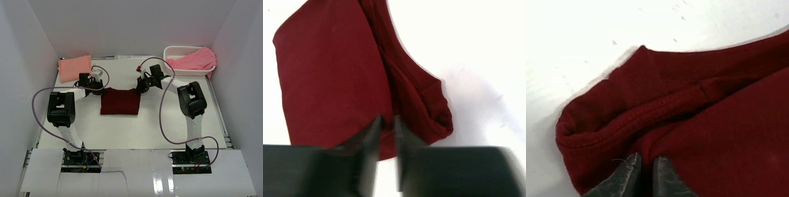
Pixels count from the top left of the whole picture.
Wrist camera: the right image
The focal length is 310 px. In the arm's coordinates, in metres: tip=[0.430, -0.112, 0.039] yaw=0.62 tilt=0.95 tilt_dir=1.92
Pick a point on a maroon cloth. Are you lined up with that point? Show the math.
Maroon cloth: at (784, 116)
Where the gripper would land, going straight down: (646, 161)
Gap right in the picture ≈ 0.078 m
Gap up in the picture ≈ 0.023 m
Picture right, in the arm's axes = (cos(yaw), sin(yaw)) = (cos(0.62), sin(0.62)) = (0.814, 0.581)
Picture up, in the arm's axes = (-sin(yaw), cos(yaw)) = (-0.581, 0.814)
Move = gap right × picture right + gap up × picture up = 0.078 × (0.814, 0.581) + 0.023 × (-0.581, 0.814) = (0.050, 0.064) m
Goal = tip + move = (0.430, -0.112) + (0.050, 0.064) = (0.480, -0.048) m
Length of the move = √(0.050² + 0.064²) = 0.081 m
Lined up (within 0.02 m)? 0.081 ≥ 0.02, so no
